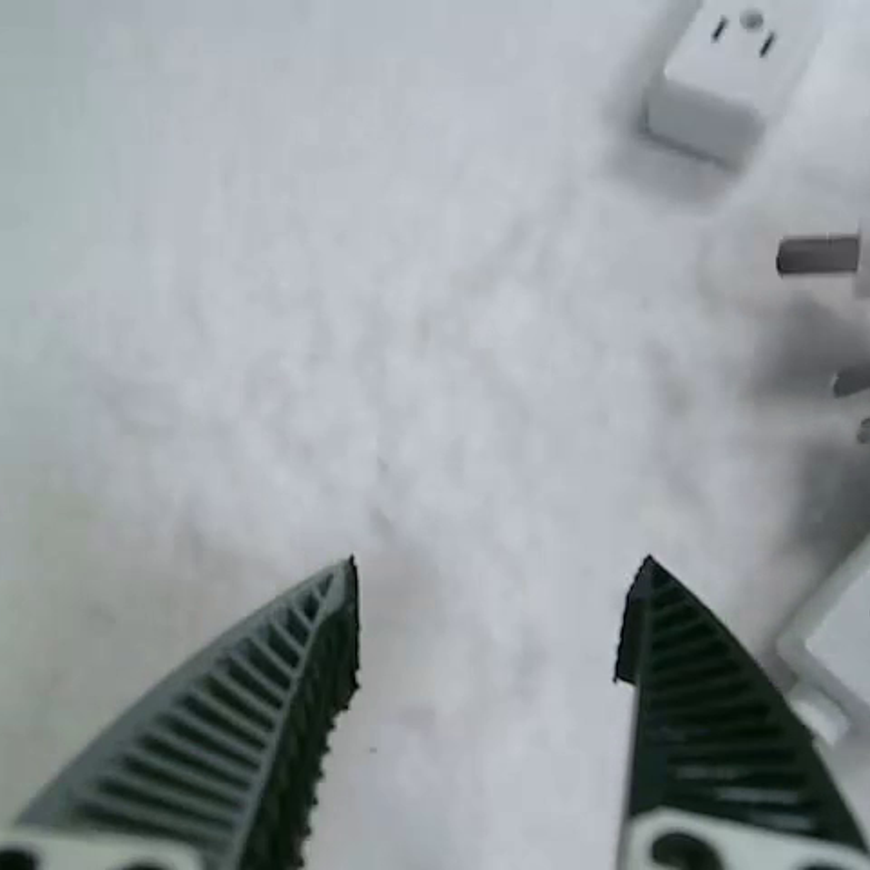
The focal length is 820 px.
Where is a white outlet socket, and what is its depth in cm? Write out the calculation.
Location: (738, 62)
Endpoints: (684, 35), (787, 99)
Apparent span = sqrt((787 - 684)^2 + (99 - 35)^2) = 121 px
Real span: about 2.7 cm
Distance = focal length * real span / apparent span = 820 * 2.7 / 121 = 18.3 cm
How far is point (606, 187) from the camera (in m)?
0.191
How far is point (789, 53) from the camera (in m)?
0.183
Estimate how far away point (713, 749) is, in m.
0.087
